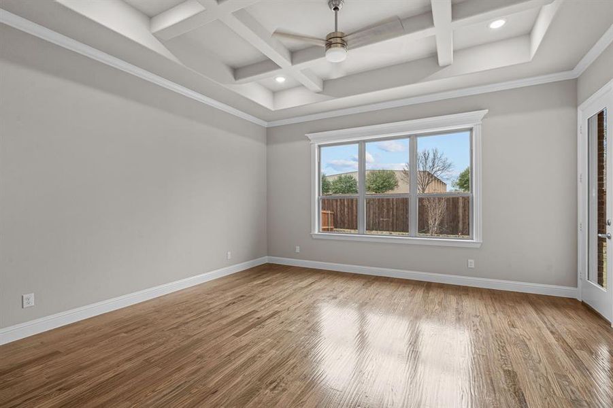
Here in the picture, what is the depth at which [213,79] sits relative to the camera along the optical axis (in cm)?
400

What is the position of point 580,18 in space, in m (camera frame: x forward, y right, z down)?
(2.65, 2.47, -1.68)

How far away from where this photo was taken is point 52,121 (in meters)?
2.90

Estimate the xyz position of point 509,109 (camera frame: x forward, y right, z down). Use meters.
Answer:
(4.07, 2.81, -1.30)

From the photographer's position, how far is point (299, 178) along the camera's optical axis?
5.70 meters

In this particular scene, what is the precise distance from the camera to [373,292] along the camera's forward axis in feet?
13.3

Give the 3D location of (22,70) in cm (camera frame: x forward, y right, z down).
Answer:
(270, -261, -123)

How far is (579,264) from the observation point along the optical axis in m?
3.67

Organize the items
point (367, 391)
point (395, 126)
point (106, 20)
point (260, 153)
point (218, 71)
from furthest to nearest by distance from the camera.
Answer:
point (260, 153) → point (395, 126) → point (218, 71) → point (106, 20) → point (367, 391)

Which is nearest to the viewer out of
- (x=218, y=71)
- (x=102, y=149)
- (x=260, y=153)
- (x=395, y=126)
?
(x=102, y=149)

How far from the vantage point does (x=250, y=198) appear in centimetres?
558

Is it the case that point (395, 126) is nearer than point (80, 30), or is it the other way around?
point (80, 30)

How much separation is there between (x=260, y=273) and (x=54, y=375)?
10.4 feet

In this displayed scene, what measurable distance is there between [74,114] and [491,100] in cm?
519

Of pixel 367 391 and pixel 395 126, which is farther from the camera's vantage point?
pixel 395 126

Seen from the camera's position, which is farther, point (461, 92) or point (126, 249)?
point (461, 92)

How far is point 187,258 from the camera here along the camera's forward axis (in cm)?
431

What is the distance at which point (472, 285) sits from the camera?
4277 millimetres

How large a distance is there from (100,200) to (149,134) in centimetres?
104

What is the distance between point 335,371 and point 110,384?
155 cm

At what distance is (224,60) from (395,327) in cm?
398

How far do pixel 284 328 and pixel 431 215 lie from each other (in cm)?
304

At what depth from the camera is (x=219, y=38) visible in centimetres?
356
